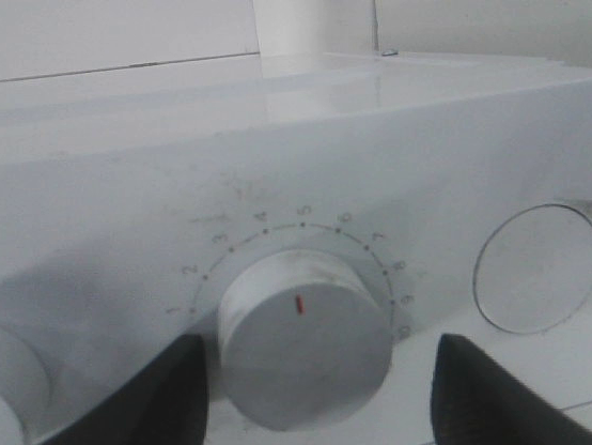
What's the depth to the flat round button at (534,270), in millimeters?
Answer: 136
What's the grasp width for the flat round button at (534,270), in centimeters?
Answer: 3.6
